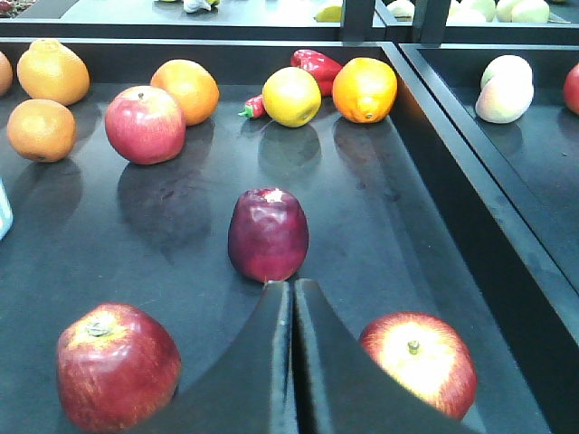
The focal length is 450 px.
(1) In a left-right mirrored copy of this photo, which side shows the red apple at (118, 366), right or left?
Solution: Right.
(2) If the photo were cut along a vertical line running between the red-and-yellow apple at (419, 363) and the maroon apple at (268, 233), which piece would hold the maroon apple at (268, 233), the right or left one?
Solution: Left.
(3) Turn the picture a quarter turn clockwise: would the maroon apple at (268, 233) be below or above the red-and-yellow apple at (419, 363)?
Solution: Above.
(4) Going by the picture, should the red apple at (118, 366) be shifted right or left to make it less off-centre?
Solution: Right.
